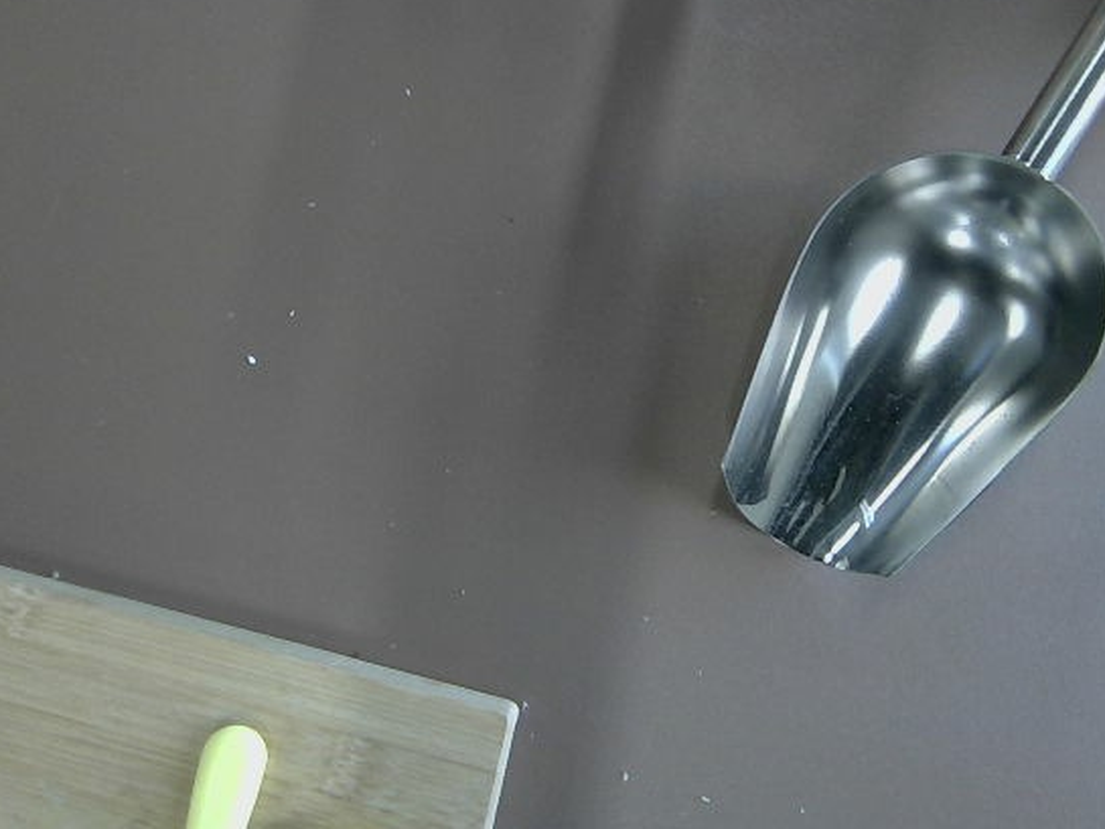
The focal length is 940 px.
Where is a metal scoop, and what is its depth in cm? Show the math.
Position in the image: (939, 327)
Edge pixels: (916, 158), (1101, 337)
Size in the image = sqrt((1101 - 916)^2 + (337 - 158)^2) = 257 px
True size ≈ 8.0 cm
Depth = focal length * true size / size in the image = 940 * 8.0 / 257 = 29.3 cm
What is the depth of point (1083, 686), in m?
0.32
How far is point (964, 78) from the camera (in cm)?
34.6
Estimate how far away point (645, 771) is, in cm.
33.3
